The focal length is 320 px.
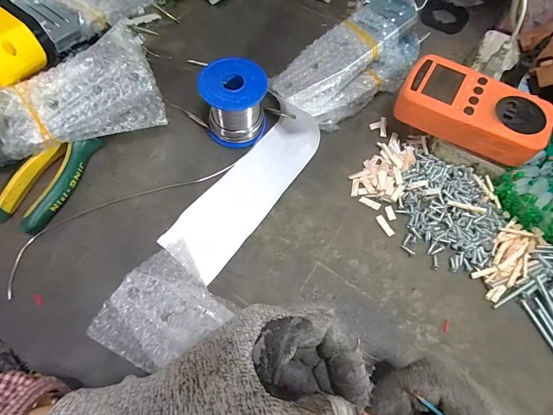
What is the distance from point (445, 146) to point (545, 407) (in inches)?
9.08

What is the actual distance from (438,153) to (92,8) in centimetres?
38.4

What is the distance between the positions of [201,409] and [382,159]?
274mm

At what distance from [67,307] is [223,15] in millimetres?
381

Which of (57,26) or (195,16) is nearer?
(57,26)

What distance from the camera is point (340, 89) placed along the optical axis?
334 mm

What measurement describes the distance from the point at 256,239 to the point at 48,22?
11.03 inches

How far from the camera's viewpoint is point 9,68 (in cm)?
28.0

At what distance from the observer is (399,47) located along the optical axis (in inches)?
14.07

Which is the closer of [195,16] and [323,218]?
[323,218]

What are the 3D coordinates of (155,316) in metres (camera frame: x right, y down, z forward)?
(-0.094, 0.084, 0.248)

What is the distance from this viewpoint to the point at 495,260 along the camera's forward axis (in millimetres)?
288

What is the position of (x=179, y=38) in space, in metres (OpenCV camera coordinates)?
(-0.118, -0.206, 0.389)

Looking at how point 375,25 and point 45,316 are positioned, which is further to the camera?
point 375,25

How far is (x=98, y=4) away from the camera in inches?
13.00

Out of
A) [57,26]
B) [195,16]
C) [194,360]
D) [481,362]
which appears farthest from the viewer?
[195,16]

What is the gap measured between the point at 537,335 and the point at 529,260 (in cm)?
6.4

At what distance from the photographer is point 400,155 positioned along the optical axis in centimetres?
32.5

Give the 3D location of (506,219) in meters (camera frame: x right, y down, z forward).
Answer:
(0.215, 0.011, 0.298)

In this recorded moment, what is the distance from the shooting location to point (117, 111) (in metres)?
0.301

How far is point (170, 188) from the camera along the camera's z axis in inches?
12.30

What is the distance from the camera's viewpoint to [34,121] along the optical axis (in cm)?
28.7

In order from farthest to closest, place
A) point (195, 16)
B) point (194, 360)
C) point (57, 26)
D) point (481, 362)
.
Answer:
1. point (195, 16)
2. point (57, 26)
3. point (481, 362)
4. point (194, 360)
